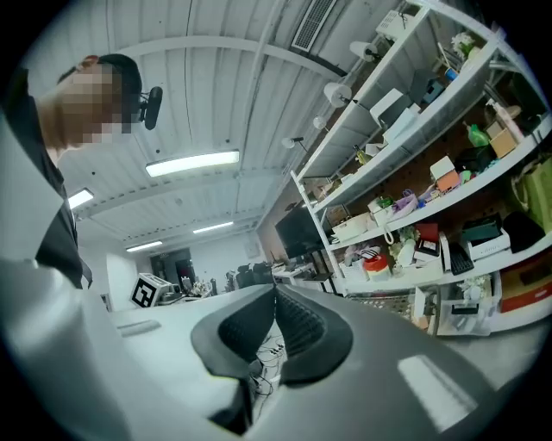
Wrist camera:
Q: Which is closer: pixel <276, 196>, pixel <272, 214>? Tell me briefly.
A: Going with pixel <276, 196>.
Q: Given pixel <292, 163> and pixel <181, 215>, return the one farther from the camera. Answer in a sentence.
A: Pixel <181, 215> lies farther out.
Q: What's the length of the vector from pixel <181, 215> to pixel <272, 214>? Answer in a sentence.
A: It comes to 2.54 meters.
Q: I need to know which is nearer the camera, pixel <241, 121> or pixel <285, 237>. Answer in a sentence.
A: I'd say pixel <241, 121>.
Q: At what distance from the camera does pixel <204, 269> appear? Answer in a sentence.
A: Its depth is about 4.09 meters.
Q: Give me the direct distance from pixel <241, 121> to pixel <285, 237>. Tell me briefly.
A: Somewhere around 1.98 meters.
